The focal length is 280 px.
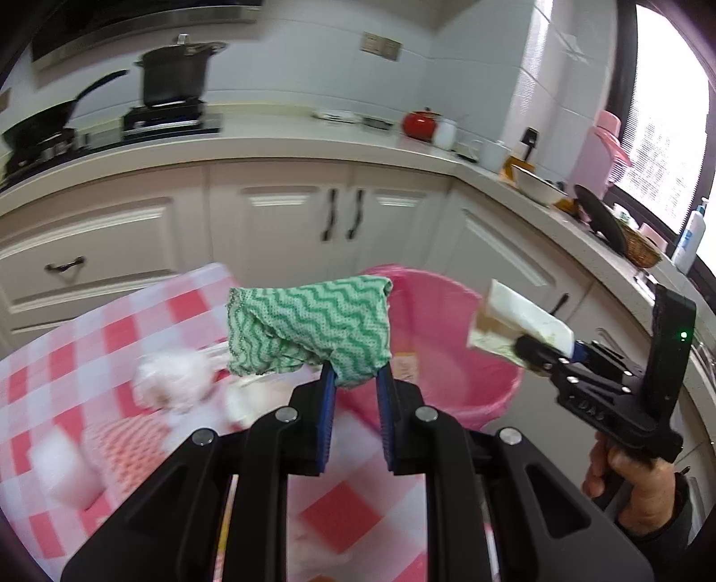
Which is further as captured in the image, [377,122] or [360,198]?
[377,122]

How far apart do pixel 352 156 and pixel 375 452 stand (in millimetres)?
497

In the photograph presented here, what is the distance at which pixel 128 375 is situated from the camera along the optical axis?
0.24 meters

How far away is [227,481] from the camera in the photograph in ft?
0.21

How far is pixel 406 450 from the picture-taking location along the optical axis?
7.1 cm

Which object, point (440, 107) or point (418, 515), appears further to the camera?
point (440, 107)

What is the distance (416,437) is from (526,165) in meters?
0.85

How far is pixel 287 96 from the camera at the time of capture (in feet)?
2.66

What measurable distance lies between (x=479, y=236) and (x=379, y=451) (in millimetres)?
564

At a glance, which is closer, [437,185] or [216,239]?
[216,239]

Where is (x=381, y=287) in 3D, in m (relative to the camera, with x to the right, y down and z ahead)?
(0.011, -0.003, 0.126)

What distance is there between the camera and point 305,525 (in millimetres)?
179

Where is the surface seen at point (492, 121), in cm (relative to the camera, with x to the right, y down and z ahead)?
(45.2, -57.9, 70.9)

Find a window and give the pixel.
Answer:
(666, 112)

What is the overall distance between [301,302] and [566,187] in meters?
0.97

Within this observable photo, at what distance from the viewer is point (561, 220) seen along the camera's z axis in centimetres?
44.0

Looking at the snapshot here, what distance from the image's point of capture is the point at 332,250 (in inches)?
26.25

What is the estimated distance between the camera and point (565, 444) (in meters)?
0.43
